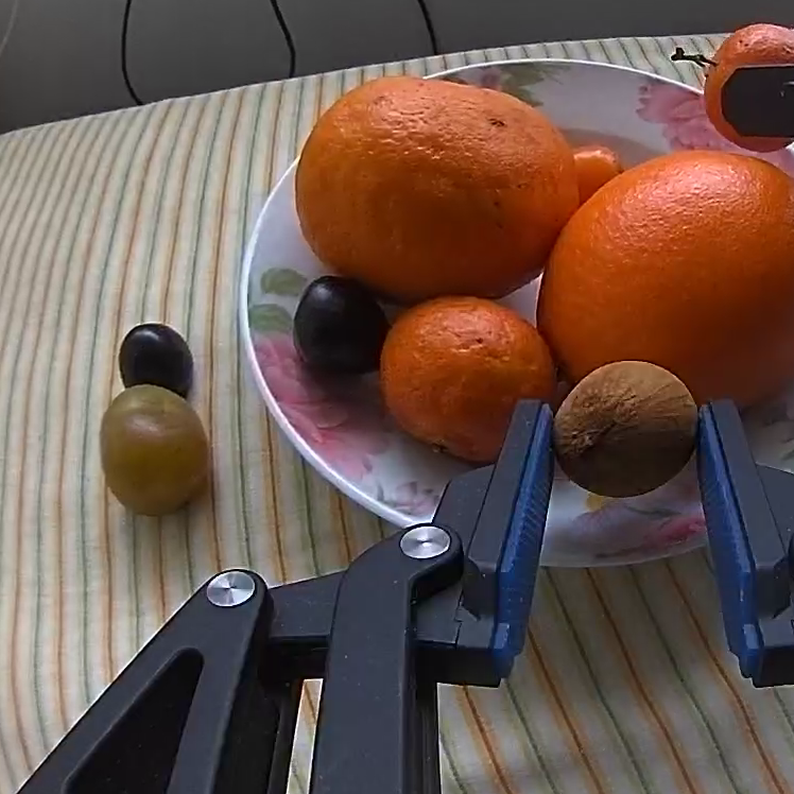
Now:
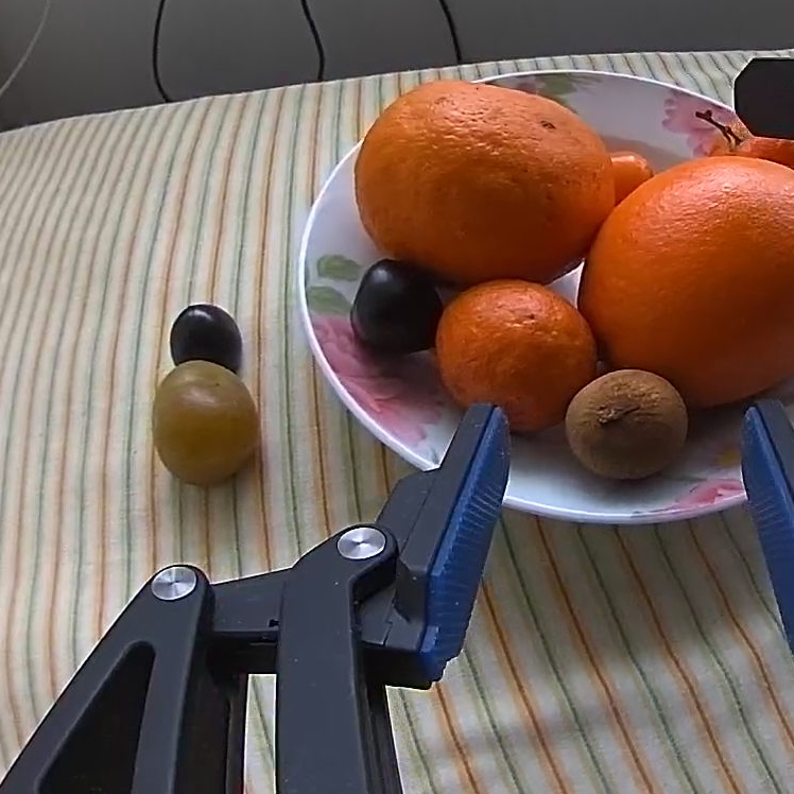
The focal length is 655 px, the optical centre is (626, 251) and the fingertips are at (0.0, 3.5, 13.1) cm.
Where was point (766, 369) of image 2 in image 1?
[746, 386]
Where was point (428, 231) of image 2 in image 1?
[368, 245]
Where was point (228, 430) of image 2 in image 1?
[174, 459]
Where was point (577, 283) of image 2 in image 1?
[535, 297]
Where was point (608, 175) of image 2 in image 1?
[568, 175]
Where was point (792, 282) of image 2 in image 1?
[771, 289]
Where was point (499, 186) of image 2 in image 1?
[441, 193]
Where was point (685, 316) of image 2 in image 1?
[653, 333]
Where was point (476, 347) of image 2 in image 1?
[419, 375]
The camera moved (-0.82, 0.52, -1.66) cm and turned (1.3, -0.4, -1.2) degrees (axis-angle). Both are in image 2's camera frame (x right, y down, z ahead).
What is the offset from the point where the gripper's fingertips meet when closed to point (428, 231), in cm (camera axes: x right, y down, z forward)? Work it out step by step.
Same point in image 1: (368, 245)
Lens distortion: too large to triangulate
Depth ≈ 15.4 cm
Right of the camera = (x − centre x) × depth ÷ focal length = (428 − 626) × 15.4 ÷ 655 = -4.7 cm
Down from the camera = (y − centre y) × depth ÷ focal length = (231 − 251) × 15.4 ÷ 655 = -0.5 cm
Offset = (right, down, depth) − fingertips = (-4.7, -0.5, 15.4) − (0.0, 3.5, 13.1) = (-4.7, -4.0, 2.3) cm
Between the fingers? no
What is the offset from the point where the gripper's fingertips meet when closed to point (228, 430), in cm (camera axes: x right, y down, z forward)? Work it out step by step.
Same point in image 1: (174, 459)
Lens distortion: too large to triangulate
Depth ≈ 14.2 cm
Right of the camera ≈ -10.3 cm
Down from the camera ≈ 4.7 cm
Offset = (right, down, depth) − fingertips = (-10.3, 4.7, 14.2) − (0.0, 3.5, 13.1) = (-10.3, 1.2, 1.1) cm
Between the fingers? no
